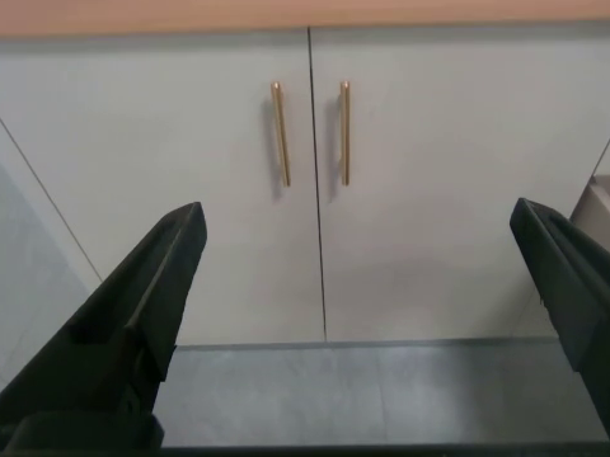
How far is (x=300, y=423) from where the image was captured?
0.868 metres

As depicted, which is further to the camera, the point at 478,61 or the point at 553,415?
the point at 553,415

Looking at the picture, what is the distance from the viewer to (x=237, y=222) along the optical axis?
65.5cm

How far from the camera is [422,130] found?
1.692 feet

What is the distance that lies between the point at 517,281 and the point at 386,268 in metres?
0.246

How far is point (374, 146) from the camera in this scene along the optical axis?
1.767ft

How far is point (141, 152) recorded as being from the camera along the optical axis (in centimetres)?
55.9

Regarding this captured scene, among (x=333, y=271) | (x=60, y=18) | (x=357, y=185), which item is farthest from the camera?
(x=333, y=271)

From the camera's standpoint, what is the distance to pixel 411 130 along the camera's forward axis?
0.517 meters

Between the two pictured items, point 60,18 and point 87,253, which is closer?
point 60,18

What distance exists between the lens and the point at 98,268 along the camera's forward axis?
763mm

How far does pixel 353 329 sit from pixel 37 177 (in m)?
0.630

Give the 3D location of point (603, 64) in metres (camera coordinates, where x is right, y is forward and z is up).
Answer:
(0.341, 0.449, 0.188)

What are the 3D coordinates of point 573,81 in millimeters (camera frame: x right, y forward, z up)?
(316, 464, 173)

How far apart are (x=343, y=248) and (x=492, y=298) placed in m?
0.321

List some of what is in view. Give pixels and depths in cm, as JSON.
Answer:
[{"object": "cabinet doors", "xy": [432, 191], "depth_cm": 58.7}]

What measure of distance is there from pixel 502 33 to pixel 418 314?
546 mm

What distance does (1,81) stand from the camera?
49.5cm
